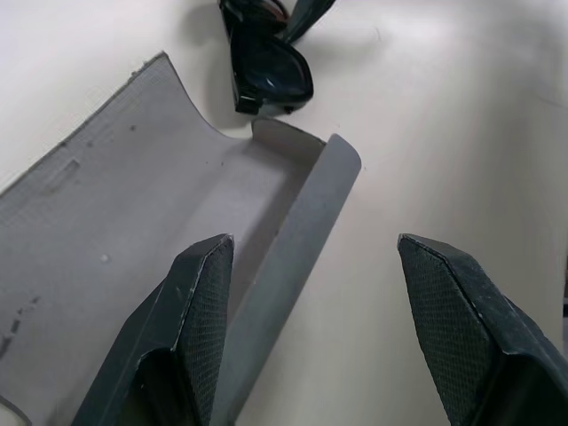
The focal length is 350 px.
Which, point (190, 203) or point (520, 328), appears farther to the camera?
point (190, 203)

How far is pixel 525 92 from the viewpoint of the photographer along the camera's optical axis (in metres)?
0.223

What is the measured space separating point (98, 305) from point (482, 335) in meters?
0.137

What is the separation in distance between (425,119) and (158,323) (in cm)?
19.4

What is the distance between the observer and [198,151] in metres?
0.186

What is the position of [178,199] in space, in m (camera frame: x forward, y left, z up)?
(0.170, 0.051, 0.007)

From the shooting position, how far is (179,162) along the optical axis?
0.594ft

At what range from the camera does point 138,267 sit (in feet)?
0.495

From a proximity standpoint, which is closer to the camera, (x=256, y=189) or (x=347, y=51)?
(x=256, y=189)

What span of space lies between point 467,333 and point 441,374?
0.68 inches

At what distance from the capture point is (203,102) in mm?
205

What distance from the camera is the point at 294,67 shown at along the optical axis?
20.3 centimetres

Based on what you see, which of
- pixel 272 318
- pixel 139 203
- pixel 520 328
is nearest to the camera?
pixel 520 328

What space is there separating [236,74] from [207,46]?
2.26 inches

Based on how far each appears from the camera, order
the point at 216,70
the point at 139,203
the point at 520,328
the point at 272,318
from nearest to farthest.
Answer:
the point at 520,328, the point at 272,318, the point at 139,203, the point at 216,70

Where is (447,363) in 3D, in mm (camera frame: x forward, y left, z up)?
(74, -35, -32)

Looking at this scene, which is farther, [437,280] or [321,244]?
[321,244]

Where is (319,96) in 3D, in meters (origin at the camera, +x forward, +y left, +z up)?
(0.212, -0.022, 0.072)

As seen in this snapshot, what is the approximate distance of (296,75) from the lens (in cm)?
20.0

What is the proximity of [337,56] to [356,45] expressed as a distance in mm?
18

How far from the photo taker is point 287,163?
183mm

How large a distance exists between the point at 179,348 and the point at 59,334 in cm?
10.5

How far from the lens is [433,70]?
9.03 inches
